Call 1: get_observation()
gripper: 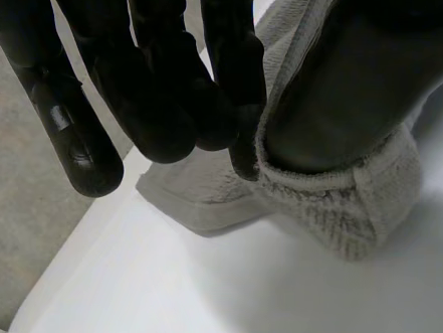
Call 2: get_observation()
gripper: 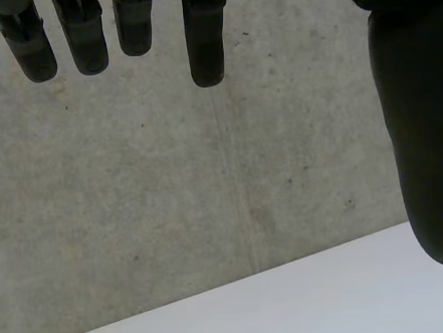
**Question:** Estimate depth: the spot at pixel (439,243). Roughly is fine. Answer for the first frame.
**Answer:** Approximately 148 mm.

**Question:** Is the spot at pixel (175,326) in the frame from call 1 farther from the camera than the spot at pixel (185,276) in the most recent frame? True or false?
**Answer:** False.

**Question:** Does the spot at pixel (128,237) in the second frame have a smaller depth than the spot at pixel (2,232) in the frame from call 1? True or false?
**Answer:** False.

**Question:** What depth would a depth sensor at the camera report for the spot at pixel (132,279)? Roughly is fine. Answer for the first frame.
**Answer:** Approximately 321 mm.

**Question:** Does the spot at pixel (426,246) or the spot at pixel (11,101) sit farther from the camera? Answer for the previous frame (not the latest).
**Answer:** The spot at pixel (11,101).

